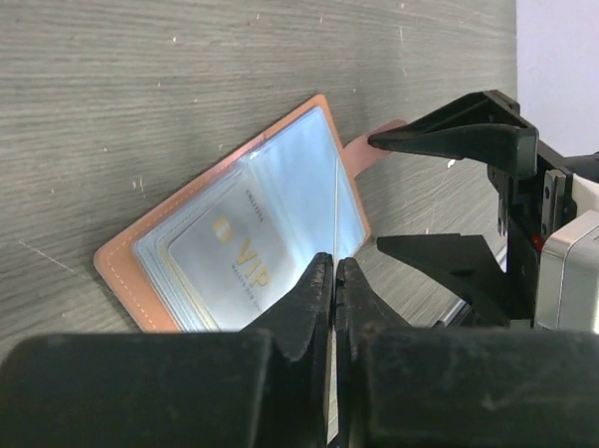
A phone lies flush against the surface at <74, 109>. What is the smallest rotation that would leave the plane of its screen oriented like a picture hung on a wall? 90°
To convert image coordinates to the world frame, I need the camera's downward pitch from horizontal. 40°
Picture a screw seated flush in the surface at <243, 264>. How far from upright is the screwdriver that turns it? 2°
